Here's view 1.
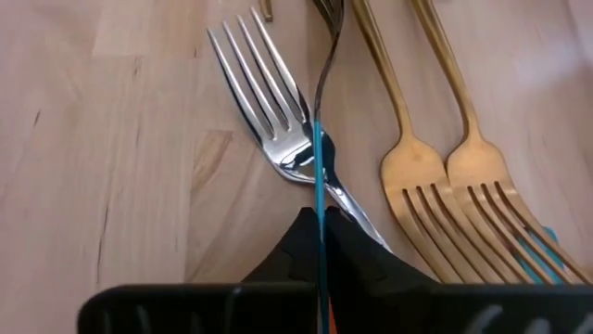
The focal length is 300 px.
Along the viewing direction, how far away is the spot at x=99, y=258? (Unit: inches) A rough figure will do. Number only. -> 4
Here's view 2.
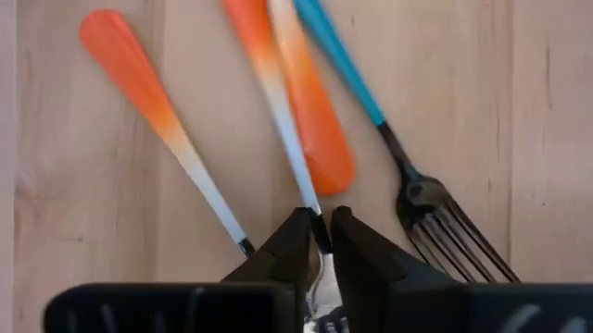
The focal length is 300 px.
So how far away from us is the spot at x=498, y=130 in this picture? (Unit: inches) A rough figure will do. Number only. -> 4
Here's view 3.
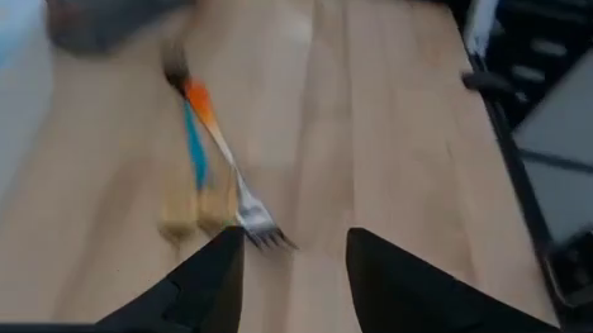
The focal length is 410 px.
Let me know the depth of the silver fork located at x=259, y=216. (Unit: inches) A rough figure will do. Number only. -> 12
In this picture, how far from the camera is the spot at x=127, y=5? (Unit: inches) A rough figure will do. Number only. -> 15
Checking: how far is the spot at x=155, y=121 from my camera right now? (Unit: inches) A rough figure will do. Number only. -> 14
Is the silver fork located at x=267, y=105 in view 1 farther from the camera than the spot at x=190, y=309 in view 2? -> yes
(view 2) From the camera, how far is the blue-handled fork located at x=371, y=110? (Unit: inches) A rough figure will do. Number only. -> 4
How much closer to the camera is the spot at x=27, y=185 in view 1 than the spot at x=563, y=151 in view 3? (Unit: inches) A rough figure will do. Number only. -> 67
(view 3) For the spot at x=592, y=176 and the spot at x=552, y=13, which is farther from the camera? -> spot at x=592, y=176
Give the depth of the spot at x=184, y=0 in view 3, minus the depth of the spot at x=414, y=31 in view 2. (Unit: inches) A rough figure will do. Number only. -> 14
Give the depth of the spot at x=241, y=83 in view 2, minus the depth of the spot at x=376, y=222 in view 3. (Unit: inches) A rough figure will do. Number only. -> -9
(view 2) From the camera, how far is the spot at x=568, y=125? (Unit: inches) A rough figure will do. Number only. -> 4
